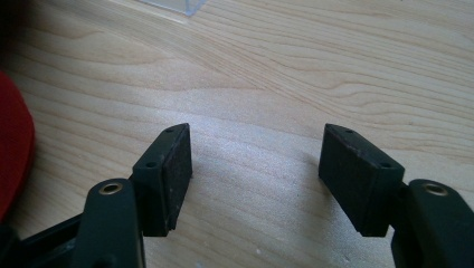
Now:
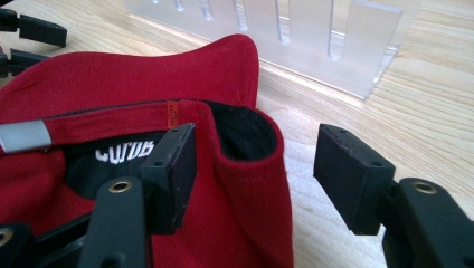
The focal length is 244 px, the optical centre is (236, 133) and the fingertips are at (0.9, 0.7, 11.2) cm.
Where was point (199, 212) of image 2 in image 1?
out of view
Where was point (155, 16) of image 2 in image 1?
out of view
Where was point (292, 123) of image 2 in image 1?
[106, 46]
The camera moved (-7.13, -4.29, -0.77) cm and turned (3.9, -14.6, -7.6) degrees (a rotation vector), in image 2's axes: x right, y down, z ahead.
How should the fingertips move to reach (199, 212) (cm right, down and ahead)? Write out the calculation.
In image 1: out of view, so can't triangulate
Depth ≈ 12.5 cm
Right of the camera = (x - centre x) × depth / focal length = (199 - 236) × 12.5 / 244 = -1.9 cm
Down from the camera = (y - centre y) × depth / focal length = (212 - 133) × 12.5 / 244 = 4.0 cm
Offset = (right, down, depth) - fingertips = (-1.9, 4.0, 12.5) - (0.9, 0.7, 11.2) = (-2.8, 3.3, 1.3) cm
Would closing now pinch that exact spot? no
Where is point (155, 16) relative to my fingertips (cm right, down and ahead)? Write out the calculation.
In image 1: out of view, so can't triangulate
Depth ≈ 27.0 cm
Right of the camera ≈ -9.0 cm
Down from the camera ≈ -13.1 cm
Offset = (right, down, depth) - fingertips = (-9.0, -13.1, 27.0) - (0.9, 0.7, 11.2) = (-9.9, -13.8, 15.8) cm
Would closing now pinch that exact spot? no
